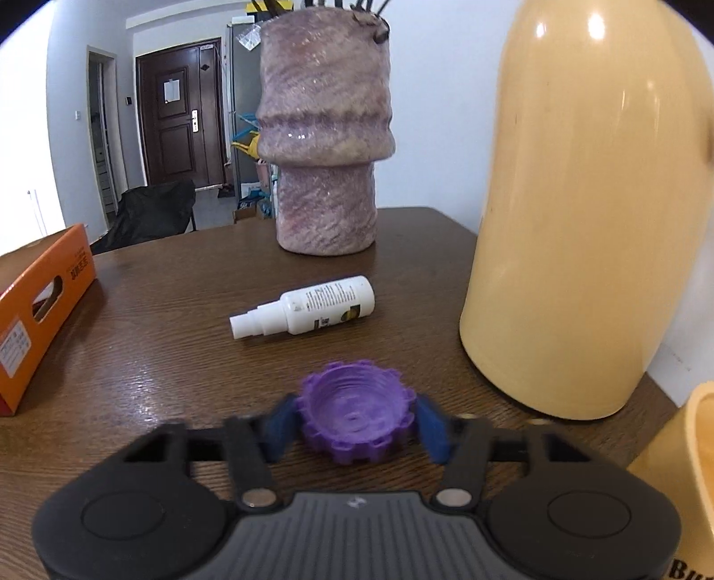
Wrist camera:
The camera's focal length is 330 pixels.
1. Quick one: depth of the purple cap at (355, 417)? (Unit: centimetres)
About 13.8 cm
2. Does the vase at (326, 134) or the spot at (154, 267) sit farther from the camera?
The spot at (154, 267)
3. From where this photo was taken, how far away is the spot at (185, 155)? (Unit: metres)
About 3.454 m
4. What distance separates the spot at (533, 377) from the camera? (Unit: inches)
About 6.1 in
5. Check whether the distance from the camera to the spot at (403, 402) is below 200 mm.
Yes
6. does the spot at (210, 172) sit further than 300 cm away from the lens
Yes
